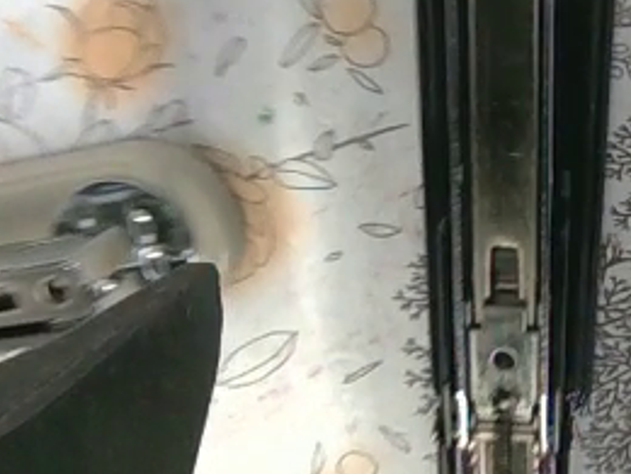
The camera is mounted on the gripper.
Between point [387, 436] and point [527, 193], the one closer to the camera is point [527, 193].
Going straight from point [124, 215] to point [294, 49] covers 0.04 m.
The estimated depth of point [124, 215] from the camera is 0.19 m.
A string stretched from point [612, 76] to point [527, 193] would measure 0.03 m.
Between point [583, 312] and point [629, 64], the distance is 0.05 m.
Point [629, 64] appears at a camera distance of 0.16 m.
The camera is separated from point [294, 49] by 0.18 m.
